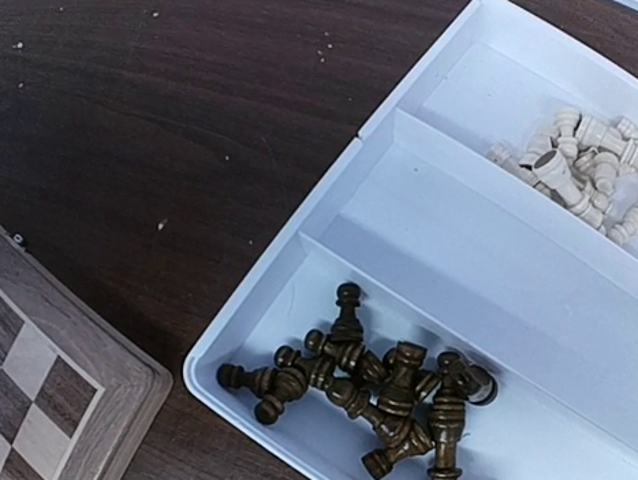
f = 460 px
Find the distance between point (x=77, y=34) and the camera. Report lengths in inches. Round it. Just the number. 13
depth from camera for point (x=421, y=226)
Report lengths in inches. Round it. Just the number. 9
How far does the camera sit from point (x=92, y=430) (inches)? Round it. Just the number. 8
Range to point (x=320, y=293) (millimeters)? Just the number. 228
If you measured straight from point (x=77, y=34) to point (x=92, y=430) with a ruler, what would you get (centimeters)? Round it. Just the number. 30
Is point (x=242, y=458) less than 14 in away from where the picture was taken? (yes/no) yes
